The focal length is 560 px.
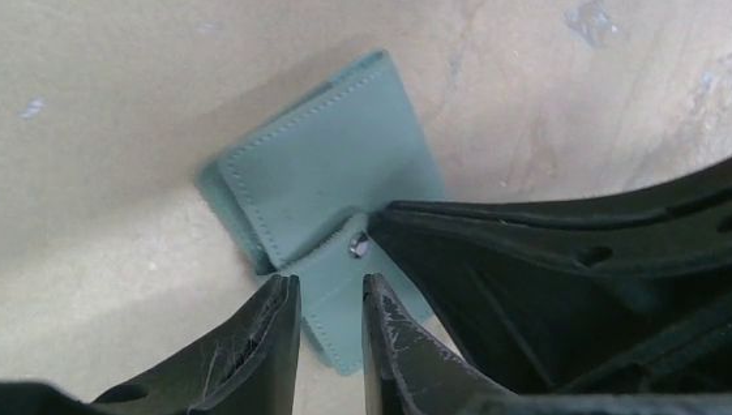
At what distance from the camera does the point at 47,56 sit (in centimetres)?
15.2

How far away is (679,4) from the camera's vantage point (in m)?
0.292

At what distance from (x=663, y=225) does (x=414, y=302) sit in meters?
0.110

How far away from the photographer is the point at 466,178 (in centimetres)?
24.7

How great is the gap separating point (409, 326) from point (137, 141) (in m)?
0.112

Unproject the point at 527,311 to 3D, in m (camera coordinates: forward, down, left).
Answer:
(0.172, 0.031, -0.049)

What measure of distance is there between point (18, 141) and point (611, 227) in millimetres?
167

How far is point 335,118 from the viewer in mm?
190

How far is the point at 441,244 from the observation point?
0.598 ft

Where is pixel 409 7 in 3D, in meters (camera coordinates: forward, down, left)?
(0.207, -0.075, -0.016)

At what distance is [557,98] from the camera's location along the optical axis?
26.3 centimetres

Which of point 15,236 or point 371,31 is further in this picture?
point 371,31

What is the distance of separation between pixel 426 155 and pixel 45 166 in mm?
127

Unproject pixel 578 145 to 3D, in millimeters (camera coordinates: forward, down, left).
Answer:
(280, -31, -106)

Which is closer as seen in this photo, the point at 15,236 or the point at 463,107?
the point at 15,236

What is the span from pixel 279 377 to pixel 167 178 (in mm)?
99

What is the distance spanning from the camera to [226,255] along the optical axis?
0.197m

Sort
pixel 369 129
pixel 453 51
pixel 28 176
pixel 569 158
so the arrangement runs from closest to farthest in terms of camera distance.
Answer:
pixel 28 176 < pixel 369 129 < pixel 453 51 < pixel 569 158

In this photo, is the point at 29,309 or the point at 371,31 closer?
the point at 29,309

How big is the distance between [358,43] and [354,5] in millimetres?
13

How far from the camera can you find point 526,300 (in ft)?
0.559

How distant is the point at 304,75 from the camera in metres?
0.193

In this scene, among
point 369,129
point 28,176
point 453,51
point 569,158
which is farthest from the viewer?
point 569,158
